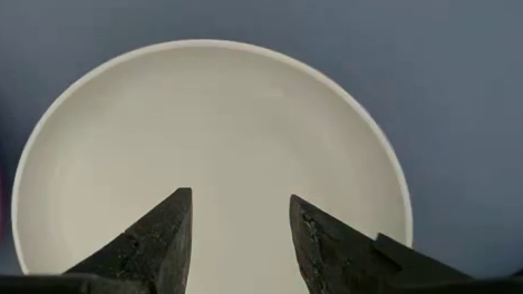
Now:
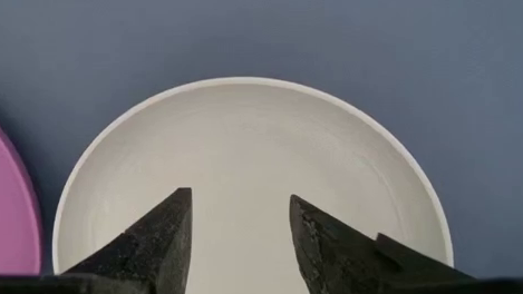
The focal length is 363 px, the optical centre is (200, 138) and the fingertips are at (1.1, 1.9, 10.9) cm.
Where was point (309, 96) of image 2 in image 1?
[297, 70]
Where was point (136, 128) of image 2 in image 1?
[106, 88]
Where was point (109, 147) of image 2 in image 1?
[75, 107]
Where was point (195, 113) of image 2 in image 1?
[172, 77]
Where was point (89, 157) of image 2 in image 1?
[52, 117]
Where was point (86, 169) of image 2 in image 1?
[48, 130]
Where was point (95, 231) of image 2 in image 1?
[57, 201]
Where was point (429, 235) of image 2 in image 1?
[394, 223]
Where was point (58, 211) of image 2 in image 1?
[16, 174]
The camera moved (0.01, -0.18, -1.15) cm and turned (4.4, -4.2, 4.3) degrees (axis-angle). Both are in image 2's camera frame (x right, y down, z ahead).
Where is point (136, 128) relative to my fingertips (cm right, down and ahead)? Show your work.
In image 1: (106, 88)
Lens distortion: small
Without the rotation = (106, 88) rotated by (-4.4, 4.2, -4.3) degrees = (132, 123)
Parallax in y = 123 - 128 = -5 px, too small to triangulate
Depth ≈ 18.5 cm
Right of the camera = (x - centre x) × depth / focal length = (136 - 200) × 18.5 / 363 = -3.3 cm
Down from the camera = (y - centre y) × depth / focal length = (128 - 138) × 18.5 / 363 = -0.5 cm
Offset = (right, down, depth) - fingertips = (-3.3, -0.5, 18.5) - (1.1, 1.9, 10.9) = (-4.4, -2.4, 7.6) cm
Would closing now pinch that exact spot? no
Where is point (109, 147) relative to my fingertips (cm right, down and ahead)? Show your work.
In image 1: (75, 107)
Lens distortion: small
Without the rotation = (75, 107) rotated by (-4.4, 4.2, -4.3) degrees = (103, 144)
Parallax in x = 103 - 109 = -6 px, too small to triangulate
Depth ≈ 18.7 cm
Right of the camera = (x - centre x) × depth / focal length = (109 - 200) × 18.7 / 363 = -4.7 cm
Down from the camera = (y - centre y) × depth / focal length = (147 - 138) × 18.7 / 363 = 0.5 cm
Offset = (right, down, depth) - fingertips = (-4.7, 0.5, 18.7) - (1.1, 1.9, 10.9) = (-5.8, -1.4, 7.8) cm
Would closing now pinch that exact spot? no
